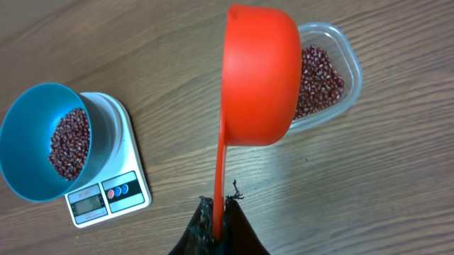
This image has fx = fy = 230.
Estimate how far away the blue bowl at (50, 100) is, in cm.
32.6
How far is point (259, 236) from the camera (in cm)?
33.4
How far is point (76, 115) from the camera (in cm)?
37.3
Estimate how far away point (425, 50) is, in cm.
30.8
